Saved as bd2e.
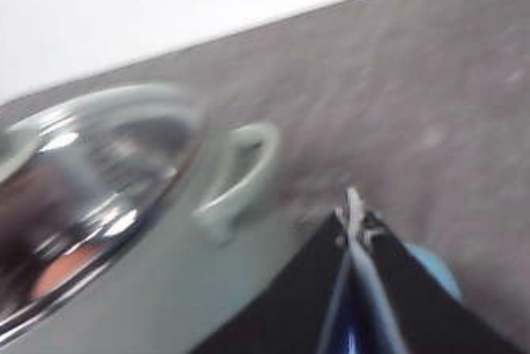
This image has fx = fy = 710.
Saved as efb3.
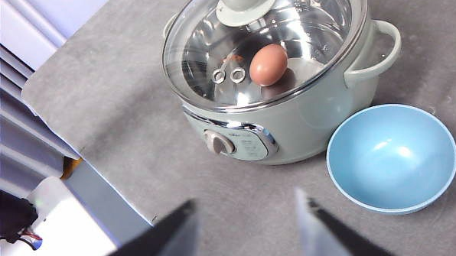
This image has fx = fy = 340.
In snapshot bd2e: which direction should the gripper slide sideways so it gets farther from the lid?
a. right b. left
a.
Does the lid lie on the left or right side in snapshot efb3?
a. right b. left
a.
